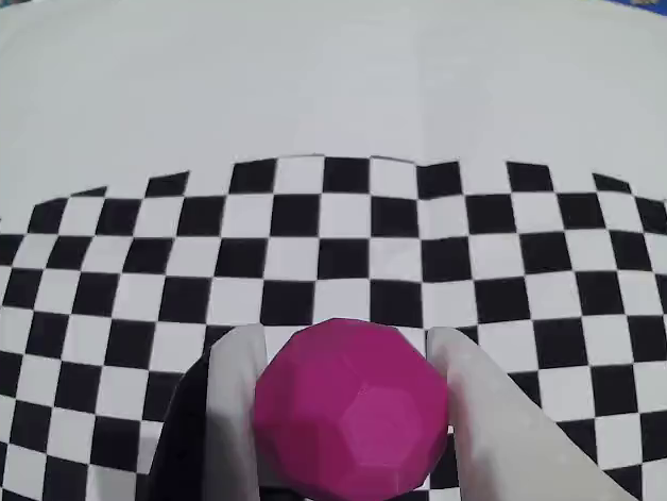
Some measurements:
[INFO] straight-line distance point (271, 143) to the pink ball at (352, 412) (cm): 19.4
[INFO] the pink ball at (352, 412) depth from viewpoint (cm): 8.3
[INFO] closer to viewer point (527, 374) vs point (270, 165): point (527, 374)
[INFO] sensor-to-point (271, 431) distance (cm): 9.0
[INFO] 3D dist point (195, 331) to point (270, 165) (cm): 8.3
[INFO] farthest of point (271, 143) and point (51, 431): point (271, 143)
